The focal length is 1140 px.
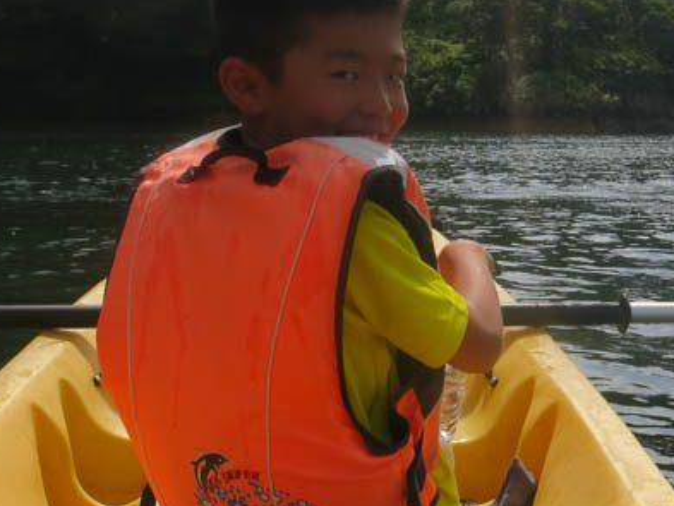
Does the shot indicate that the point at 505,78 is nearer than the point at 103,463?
No

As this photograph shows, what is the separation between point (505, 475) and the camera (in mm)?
2766

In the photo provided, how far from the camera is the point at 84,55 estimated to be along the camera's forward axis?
1301 inches

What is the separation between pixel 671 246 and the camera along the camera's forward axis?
8.62m

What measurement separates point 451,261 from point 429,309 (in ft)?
1.01

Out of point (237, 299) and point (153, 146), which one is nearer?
point (237, 299)

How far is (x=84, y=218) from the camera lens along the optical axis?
1016cm

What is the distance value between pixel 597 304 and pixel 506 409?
36cm

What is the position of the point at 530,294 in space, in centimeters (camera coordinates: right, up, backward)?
(108, -23, -634)

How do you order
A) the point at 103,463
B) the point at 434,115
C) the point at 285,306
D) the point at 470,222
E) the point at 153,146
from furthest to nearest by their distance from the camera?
the point at 434,115, the point at 153,146, the point at 470,222, the point at 103,463, the point at 285,306

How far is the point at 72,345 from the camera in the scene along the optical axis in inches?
122

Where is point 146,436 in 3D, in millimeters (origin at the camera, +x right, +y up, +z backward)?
(-283, -278, -1812)

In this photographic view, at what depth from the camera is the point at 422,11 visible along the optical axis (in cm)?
3780

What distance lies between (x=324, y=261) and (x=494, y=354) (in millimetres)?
329

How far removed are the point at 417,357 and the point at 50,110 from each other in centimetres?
3244

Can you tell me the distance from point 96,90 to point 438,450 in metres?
32.2

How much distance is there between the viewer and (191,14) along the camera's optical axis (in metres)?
32.4

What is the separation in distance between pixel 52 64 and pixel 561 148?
15.4 m

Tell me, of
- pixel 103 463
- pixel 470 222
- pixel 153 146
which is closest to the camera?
pixel 103 463

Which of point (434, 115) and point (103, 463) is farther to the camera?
point (434, 115)

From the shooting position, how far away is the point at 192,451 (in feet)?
5.66

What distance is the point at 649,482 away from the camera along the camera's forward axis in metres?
2.07

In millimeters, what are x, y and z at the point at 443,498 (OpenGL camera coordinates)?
(188, -429, -2012)
